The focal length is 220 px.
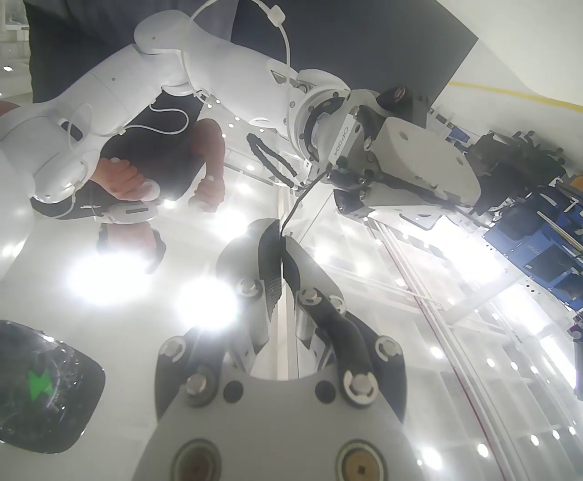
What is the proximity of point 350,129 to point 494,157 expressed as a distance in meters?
4.24

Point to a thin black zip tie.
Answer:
(293, 212)

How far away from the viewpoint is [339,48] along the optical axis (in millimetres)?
591

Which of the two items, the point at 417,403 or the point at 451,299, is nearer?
the point at 417,403

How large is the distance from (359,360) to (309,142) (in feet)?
0.68

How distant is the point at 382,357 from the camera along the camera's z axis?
69mm

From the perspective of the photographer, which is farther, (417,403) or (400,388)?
(417,403)

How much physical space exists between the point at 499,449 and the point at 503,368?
2.36 meters

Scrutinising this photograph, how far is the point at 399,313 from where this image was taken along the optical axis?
6.79m

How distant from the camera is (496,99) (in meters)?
2.21

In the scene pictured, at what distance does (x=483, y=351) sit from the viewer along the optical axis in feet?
20.00

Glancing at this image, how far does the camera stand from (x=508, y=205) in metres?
3.03

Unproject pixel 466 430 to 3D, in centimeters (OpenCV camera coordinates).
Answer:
(414.5, 430.5, 443.5)

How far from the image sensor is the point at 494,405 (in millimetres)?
4926

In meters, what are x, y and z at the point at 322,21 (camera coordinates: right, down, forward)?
(0.103, -0.574, 0.536)

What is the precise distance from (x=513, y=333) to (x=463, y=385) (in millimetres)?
2626

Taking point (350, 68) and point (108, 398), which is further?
point (108, 398)

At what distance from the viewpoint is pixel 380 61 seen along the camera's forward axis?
631 millimetres
